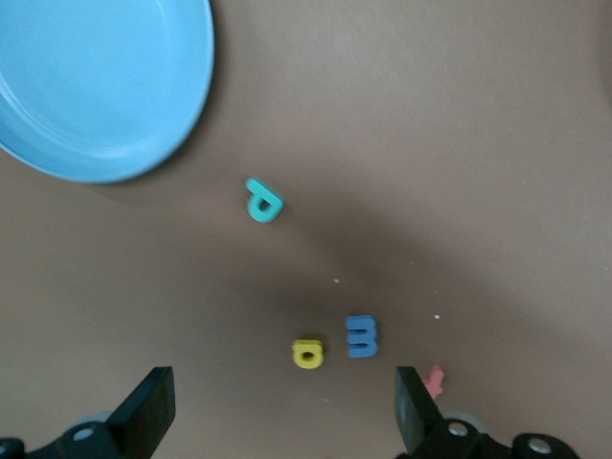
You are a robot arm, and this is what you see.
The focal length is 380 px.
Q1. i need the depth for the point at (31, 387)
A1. Approx. 14.5 in

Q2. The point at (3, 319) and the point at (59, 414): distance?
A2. Approx. 4.4 in

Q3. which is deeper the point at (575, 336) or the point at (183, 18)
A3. The point at (575, 336)

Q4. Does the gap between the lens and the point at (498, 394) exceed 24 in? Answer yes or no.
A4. No

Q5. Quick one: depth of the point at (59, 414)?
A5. Approx. 14.8 in

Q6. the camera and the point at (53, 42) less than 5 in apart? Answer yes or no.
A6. No

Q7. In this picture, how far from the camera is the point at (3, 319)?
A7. Approx. 13.8 in

